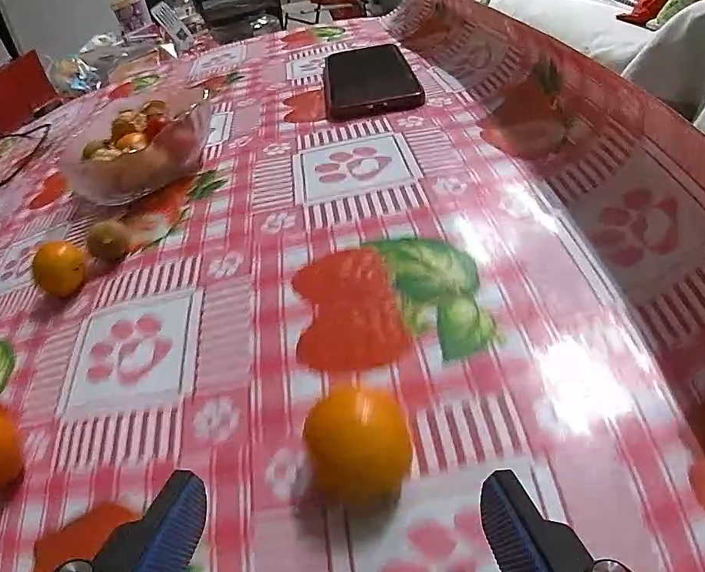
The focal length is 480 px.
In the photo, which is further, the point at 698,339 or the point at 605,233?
the point at 605,233

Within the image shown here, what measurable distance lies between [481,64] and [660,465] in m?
0.339

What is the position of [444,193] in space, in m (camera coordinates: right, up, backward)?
(0.051, 0.052, -0.258)

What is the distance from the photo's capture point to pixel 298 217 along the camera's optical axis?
264mm

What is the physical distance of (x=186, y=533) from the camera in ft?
0.312

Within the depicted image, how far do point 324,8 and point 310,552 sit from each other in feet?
8.346

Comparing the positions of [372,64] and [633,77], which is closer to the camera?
[372,64]

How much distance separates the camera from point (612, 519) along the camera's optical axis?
0.122m

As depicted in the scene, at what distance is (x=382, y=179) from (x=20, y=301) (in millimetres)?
247

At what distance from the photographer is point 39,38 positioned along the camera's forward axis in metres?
3.355

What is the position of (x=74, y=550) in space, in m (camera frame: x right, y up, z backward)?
(-0.107, -0.097, -0.138)

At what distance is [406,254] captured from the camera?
8.89 inches

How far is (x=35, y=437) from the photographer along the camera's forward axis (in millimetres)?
180

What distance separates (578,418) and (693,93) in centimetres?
69.5

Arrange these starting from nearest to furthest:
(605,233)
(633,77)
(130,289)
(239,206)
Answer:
(605,233) → (130,289) → (239,206) → (633,77)

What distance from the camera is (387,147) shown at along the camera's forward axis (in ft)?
1.001

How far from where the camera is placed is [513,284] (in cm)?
20.1

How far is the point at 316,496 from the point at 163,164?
0.244 meters

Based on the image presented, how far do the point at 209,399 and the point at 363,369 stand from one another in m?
0.064

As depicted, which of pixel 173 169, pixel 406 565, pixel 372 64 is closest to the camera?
pixel 406 565

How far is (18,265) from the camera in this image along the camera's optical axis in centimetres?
29.5

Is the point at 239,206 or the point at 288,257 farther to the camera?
the point at 239,206

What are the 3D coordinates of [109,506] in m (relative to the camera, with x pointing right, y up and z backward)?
(-0.094, -0.082, -0.151)
